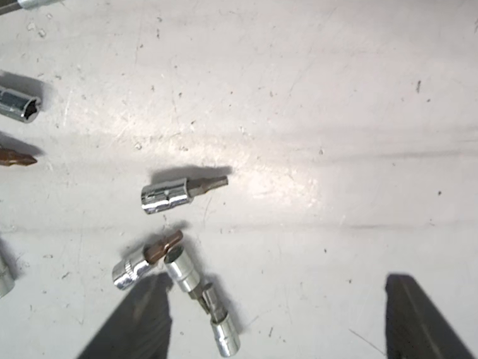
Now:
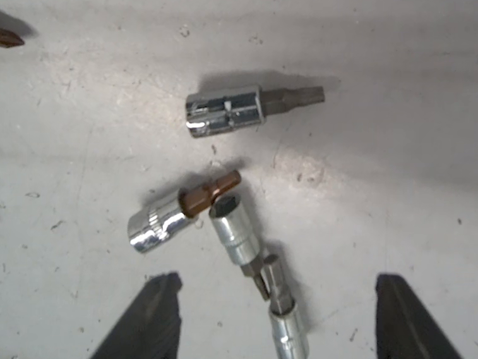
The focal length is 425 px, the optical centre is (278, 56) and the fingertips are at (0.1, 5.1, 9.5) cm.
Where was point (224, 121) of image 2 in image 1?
[165, 203]
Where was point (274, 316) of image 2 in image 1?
[213, 324]
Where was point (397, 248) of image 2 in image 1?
[290, 272]
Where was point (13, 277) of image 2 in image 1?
[38, 313]
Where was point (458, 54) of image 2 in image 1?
[306, 149]
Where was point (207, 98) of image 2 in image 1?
[155, 188]
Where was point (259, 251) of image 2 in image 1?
[199, 281]
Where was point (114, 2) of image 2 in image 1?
[92, 131]
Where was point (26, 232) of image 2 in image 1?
[45, 282]
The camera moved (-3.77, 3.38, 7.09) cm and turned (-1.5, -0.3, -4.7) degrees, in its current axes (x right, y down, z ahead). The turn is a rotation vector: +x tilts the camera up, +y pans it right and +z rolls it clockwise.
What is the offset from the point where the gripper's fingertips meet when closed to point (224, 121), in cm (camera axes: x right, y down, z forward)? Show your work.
Match in image 1: (165, 203)
Lens distortion: small
With the camera's turn undone = (165, 203) rotated by (1.5, 0.3, 4.7) degrees = (157, 181)
Shift in x = 157 - 224 = -67 px
Pixels from centre = 157 - 278 = -121 px
Depth = (focal length × move right - pixels from centre × move ahead) / shift = (425 × (-3.77) - (-121) × 7.09) / (-67) = (-1602.25 - (-857.89)) / (-67) = -744.36 / (-67) = 11.1 cm
Right of the camera = (x - centre x) × depth / focal length = (224 - 278) × 11.1 / 425 = -1.4 cm
Down from the camera = (y - centre y) × depth / focal length = (121 - 56) × 11.1 / 425 = 1.7 cm
Offset = (right, down, depth) - fingertips = (-1.4, 1.7, 11.1) - (0.1, 5.1, 9.5) = (-1.5, -3.4, 1.6) cm
Between the fingers? no
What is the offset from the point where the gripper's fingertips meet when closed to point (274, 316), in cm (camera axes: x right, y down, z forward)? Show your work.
Match in image 1: (213, 324)
Lens distortion: small
With the camera's turn undone = (213, 324) rotated by (1.5, 0.3, 4.7) degrees = (195, 302)
Shift in x = 195 - 274 = -79 px
Pixels from centre = 195 - 278 = -83 px
Depth = (focal length × move right - pixels from centre × move ahead) / shift = (425 × (-3.77) - (-83) × 7.09) / (-79) = (-1602.25 - (-588.47)) / (-79) = -1013.78 / (-79) = 12.8 cm
Right of the camera ≈ -0.1 cm
Down from the camera ≈ 7.3 cm
Offset = (right, down, depth) - fingertips = (-0.1, 7.3, 12.8) - (0.1, 5.1, 9.5) = (-0.2, 2.2, 3.3) cm
Between the fingers? no
